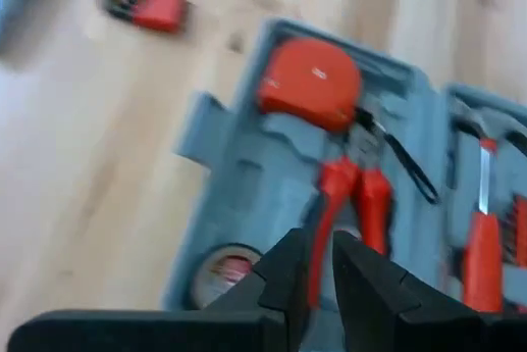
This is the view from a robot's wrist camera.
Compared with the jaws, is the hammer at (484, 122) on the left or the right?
right
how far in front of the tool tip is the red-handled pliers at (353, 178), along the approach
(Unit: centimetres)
9.8 centimetres
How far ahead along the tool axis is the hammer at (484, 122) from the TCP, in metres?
0.142 metres
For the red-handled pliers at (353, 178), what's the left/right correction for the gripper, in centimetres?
right by 3.0 centimetres
